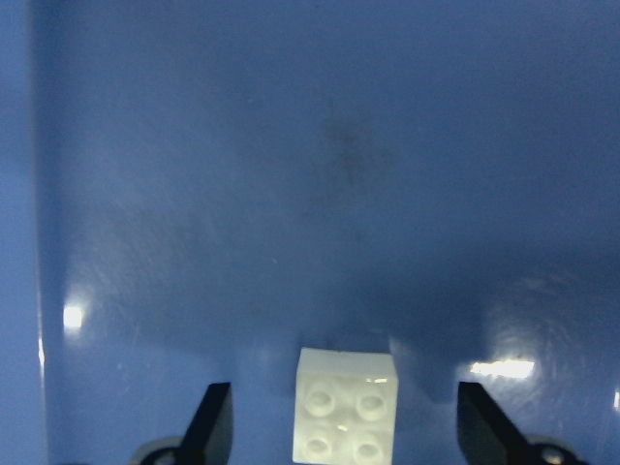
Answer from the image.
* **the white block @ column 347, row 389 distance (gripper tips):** 1.8 centimeters
